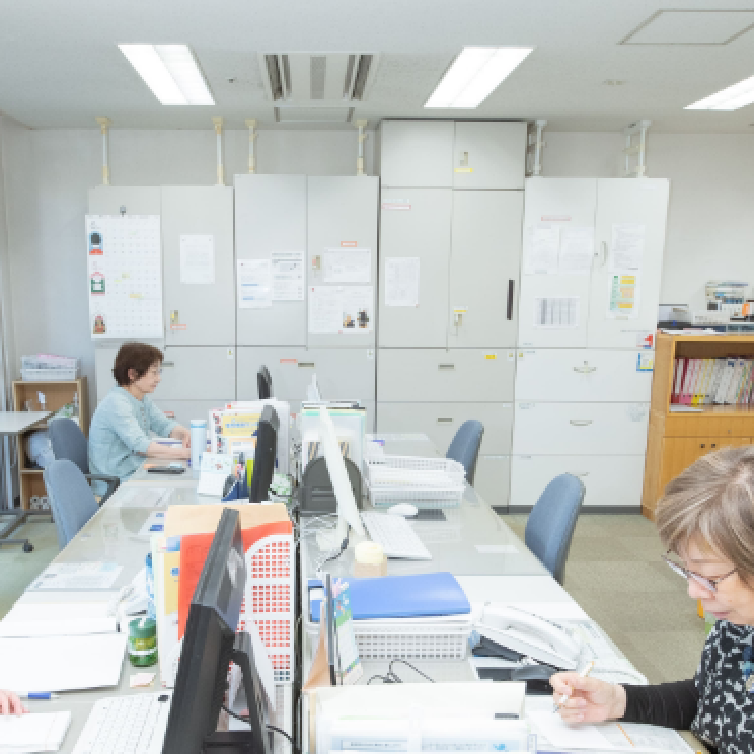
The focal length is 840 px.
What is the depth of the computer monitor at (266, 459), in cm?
259.8
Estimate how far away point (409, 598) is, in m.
1.925
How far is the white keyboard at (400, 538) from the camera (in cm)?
281.0
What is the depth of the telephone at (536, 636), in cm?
190.4
